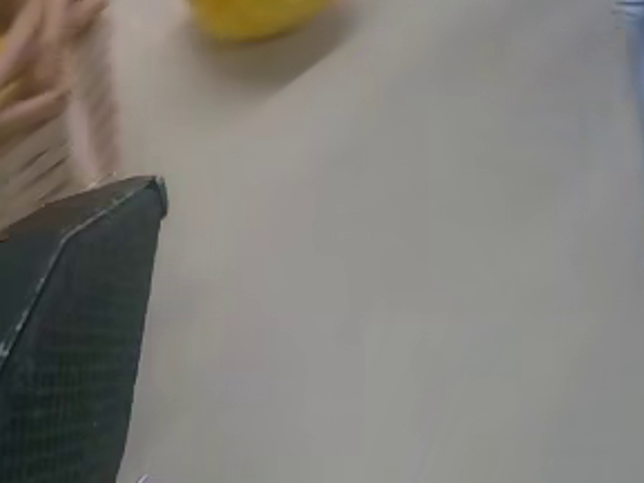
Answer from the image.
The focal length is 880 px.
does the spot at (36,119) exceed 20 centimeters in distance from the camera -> No
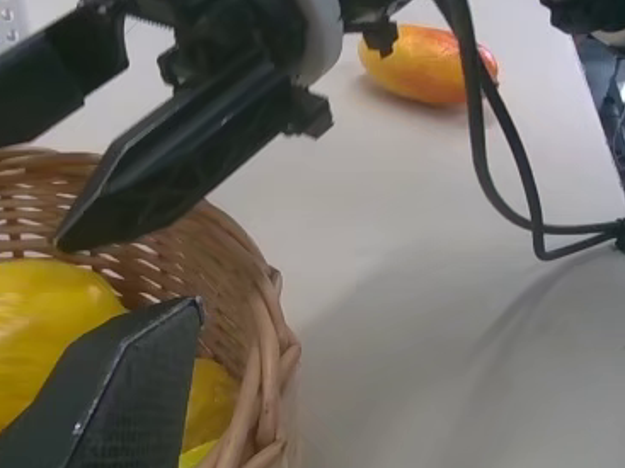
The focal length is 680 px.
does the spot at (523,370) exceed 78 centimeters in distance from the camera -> No
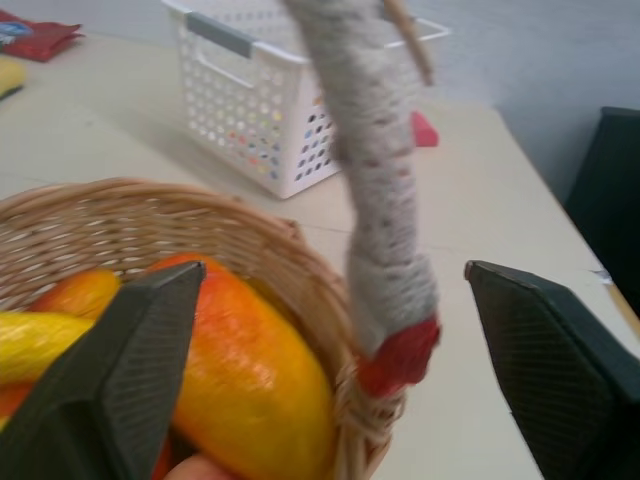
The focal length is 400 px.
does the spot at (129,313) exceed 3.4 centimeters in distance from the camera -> Yes
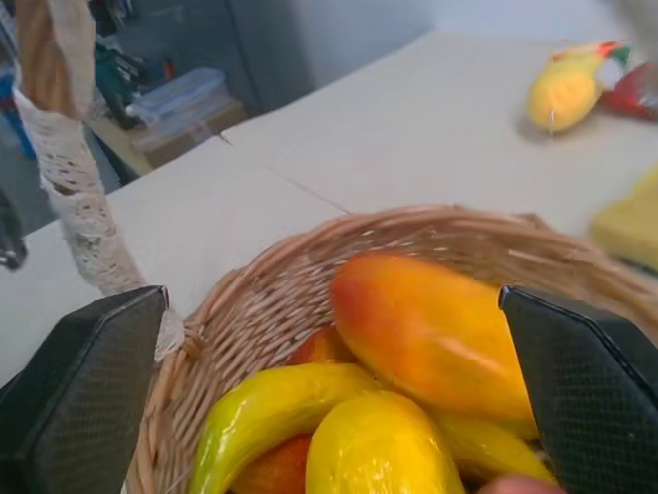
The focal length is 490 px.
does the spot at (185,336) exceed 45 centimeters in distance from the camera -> No
